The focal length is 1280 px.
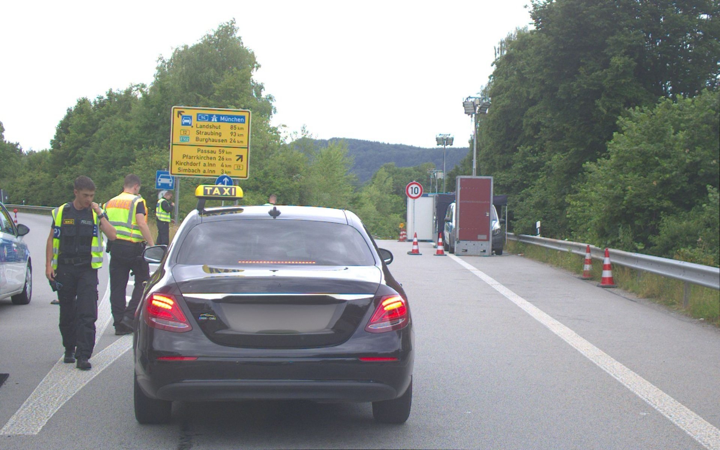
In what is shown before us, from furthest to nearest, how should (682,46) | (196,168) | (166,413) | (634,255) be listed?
1. (196,168)
2. (682,46)
3. (634,255)
4. (166,413)

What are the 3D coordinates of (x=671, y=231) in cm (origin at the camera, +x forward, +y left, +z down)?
(2705, -661, 23)

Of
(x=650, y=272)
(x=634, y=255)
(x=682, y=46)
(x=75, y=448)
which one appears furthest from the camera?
(x=682, y=46)

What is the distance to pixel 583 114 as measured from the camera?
45.1 metres

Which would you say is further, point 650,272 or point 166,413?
point 650,272

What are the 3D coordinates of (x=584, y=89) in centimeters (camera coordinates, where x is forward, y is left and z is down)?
(4407, -779, -447)

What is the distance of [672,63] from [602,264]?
75.9ft

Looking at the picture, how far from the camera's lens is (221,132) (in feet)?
177

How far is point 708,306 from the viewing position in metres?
19.0

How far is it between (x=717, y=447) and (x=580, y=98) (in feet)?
124

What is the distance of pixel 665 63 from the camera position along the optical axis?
4278 centimetres

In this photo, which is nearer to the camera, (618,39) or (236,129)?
(618,39)

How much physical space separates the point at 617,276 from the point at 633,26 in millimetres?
19084

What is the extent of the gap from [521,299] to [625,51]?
22959 millimetres

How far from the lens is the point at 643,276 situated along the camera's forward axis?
25.1 metres

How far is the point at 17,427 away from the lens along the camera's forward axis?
27.8ft

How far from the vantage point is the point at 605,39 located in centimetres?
4371

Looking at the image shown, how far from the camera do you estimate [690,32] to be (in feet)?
138

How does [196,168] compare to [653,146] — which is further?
[196,168]

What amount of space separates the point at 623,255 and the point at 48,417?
18143 mm

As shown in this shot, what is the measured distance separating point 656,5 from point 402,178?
413 inches

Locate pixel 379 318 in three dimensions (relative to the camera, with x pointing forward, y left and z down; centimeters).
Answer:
(770, -13, 59)

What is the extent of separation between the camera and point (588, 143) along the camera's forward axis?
44.4m
